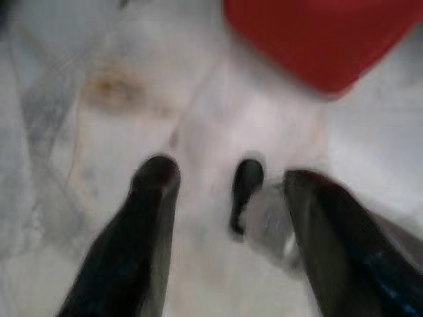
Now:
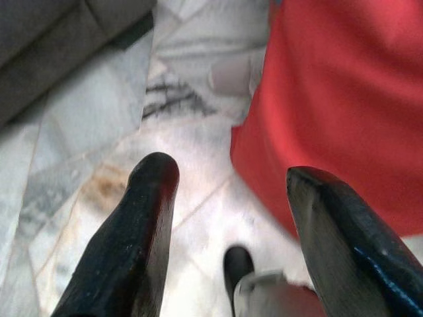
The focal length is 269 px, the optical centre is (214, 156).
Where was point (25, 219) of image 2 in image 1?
[34, 139]
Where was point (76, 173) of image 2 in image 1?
[69, 81]
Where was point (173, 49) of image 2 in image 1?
out of view
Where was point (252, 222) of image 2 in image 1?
[261, 87]
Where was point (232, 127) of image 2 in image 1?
out of view
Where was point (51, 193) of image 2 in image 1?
[50, 108]
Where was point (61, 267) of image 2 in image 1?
[87, 173]
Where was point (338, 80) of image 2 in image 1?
out of view
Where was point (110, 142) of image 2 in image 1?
[95, 41]
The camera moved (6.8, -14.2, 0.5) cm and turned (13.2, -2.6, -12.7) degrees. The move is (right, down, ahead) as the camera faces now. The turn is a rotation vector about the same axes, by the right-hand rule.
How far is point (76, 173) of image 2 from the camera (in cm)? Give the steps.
In image 1: (69, 81)
Lens distortion: small
Without the rotation = (69, 81) rotated by (-13.2, 2.6, 12.7) degrees = (103, 119)
Disparity in y = 119 − 173 = -54 px
Pixels from centre = 119 − 156 = -37 px
Depth = (focal length × move down − pixels from centre × move ahead) / disparity = (269 × (-14.2) − (-37) × 0.5) / (-54) = (-3819.8 − (-18.5)) / (-54) = -3801.3 / (-54) = 70.4 cm
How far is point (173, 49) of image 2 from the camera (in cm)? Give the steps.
In image 1: out of view, so can't triangulate
Depth ≈ 77.6 cm
